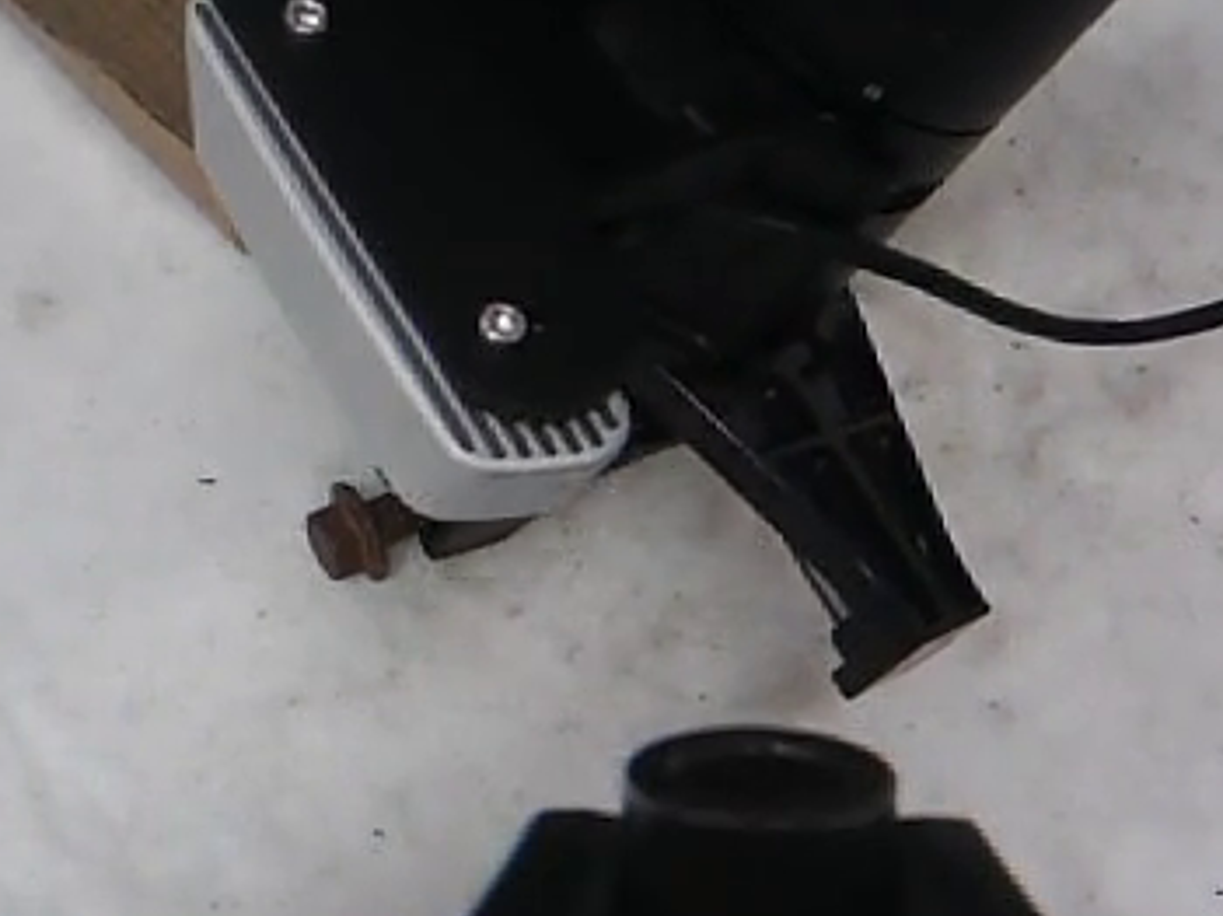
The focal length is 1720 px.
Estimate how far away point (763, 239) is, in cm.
24.1
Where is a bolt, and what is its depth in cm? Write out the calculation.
Location: (358, 529)
Opposite edges: (322, 511), (392, 557)
Size in the image = sqrt((392 - 322)^2 + (557 - 511)^2) = 84 px
Actual size ≈ 1.6 cm
Depth = focal length * actual size / size in the image = 1720 * 1.6 / 84 = 32.8 cm
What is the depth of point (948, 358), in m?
0.38
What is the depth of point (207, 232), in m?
0.36
